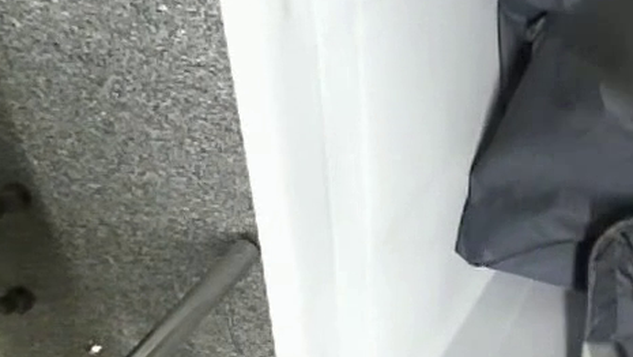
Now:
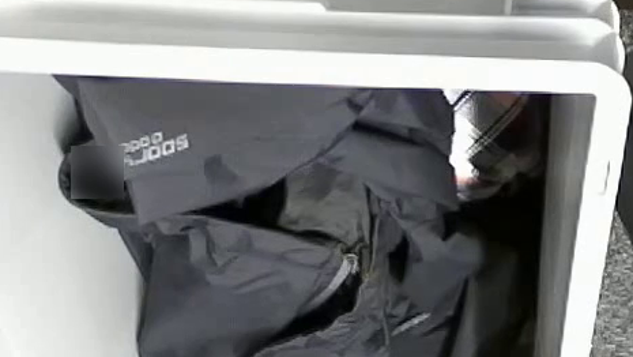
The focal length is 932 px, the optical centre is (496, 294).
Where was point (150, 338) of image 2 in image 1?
[492, 166]
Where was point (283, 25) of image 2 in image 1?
out of view
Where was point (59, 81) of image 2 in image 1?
out of view
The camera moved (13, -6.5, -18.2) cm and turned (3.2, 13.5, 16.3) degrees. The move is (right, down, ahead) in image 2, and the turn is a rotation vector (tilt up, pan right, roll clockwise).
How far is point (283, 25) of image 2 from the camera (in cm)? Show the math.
Match in image 1: out of view, so can't triangulate
Depth ≈ 41.0 cm
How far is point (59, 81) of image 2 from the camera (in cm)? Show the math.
Match in image 1: out of view, so can't triangulate
Depth ≈ 67.5 cm
